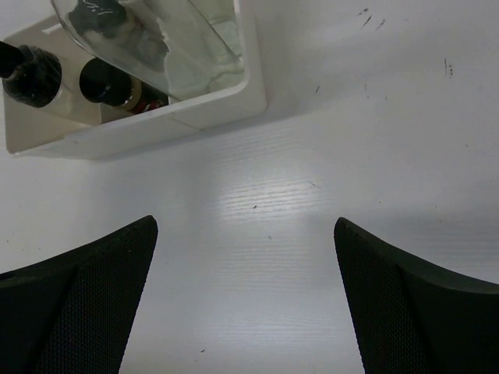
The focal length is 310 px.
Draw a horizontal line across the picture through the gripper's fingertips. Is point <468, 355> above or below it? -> below
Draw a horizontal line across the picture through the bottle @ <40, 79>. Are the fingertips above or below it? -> below
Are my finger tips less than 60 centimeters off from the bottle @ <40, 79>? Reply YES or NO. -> YES
